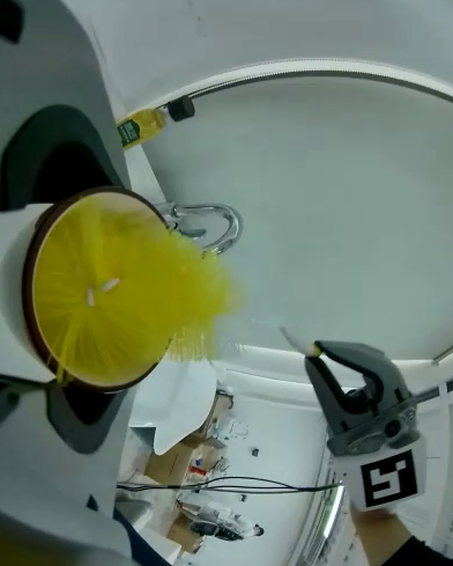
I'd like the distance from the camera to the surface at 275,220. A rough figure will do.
52 cm
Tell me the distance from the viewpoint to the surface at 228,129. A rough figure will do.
35 cm
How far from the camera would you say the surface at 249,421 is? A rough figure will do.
337 cm
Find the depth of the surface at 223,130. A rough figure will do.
36 cm
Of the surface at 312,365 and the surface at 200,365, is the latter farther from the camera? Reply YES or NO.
YES
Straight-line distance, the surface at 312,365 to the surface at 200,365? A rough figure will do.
134 cm
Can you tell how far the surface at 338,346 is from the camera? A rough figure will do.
16 cm
